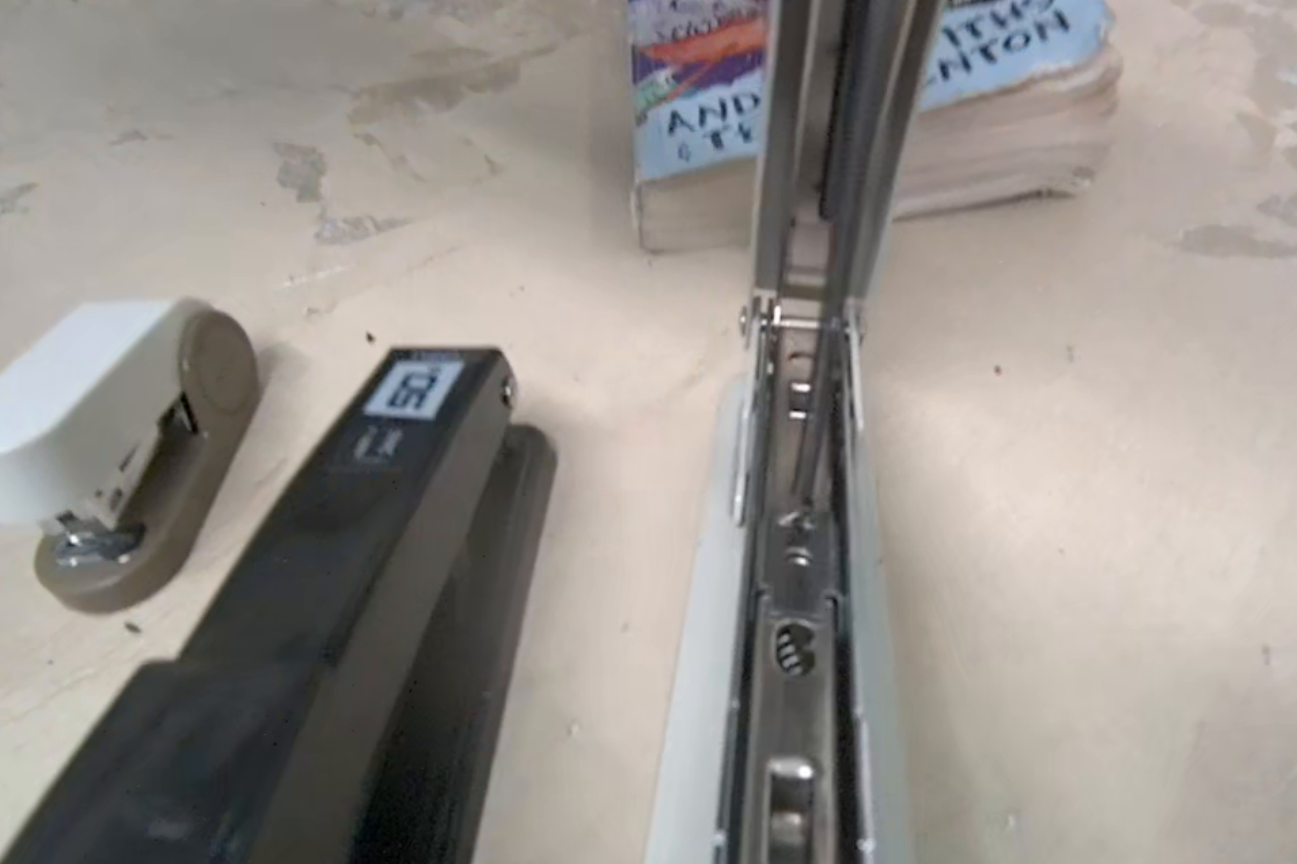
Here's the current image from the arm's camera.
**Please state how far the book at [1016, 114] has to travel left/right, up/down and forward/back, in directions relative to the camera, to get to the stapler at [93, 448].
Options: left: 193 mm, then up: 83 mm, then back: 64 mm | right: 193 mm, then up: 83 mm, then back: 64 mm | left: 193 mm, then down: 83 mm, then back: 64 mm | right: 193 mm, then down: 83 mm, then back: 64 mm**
left: 193 mm, then down: 83 mm, then back: 64 mm

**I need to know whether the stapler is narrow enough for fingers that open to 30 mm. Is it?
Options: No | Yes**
No

